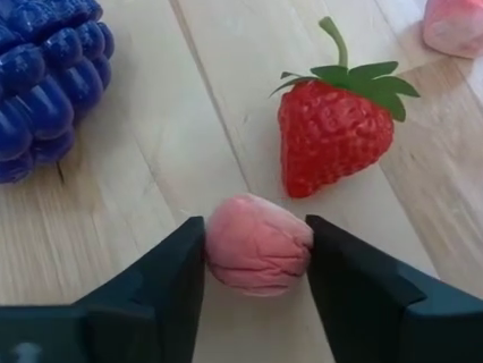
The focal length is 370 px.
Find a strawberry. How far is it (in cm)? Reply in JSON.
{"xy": [340, 109], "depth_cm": 9.5}
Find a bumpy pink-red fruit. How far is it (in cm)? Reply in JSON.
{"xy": [481, 11], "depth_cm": 11.3}
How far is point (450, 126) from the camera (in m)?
0.13
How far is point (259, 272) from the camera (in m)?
0.09
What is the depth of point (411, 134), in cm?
12.5
